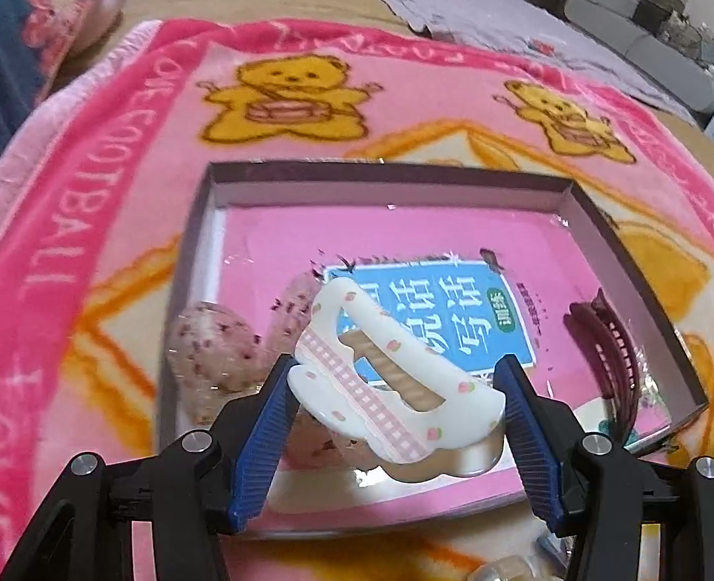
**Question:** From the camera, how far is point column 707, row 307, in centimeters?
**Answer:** 28.4

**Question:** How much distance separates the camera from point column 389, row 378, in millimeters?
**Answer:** 112

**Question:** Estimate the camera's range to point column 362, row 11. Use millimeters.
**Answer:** 692

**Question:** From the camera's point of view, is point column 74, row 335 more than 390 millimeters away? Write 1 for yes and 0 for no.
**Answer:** 0

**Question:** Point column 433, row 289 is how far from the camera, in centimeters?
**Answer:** 25.3

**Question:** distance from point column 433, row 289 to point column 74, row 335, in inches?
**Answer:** 9.1

